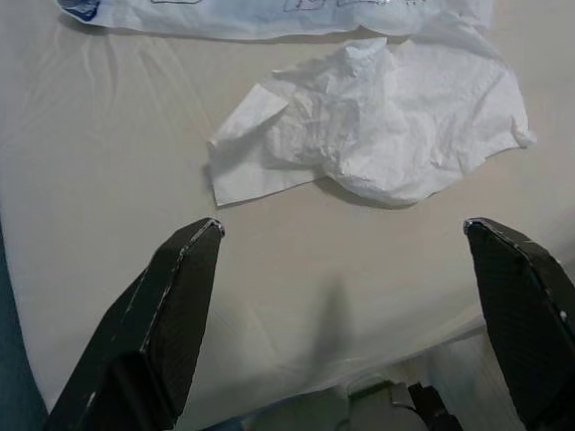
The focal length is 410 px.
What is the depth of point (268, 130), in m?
0.227
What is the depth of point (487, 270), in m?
0.097
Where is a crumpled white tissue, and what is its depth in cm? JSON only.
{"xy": [382, 135], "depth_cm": 20.9}
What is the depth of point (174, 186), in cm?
25.5
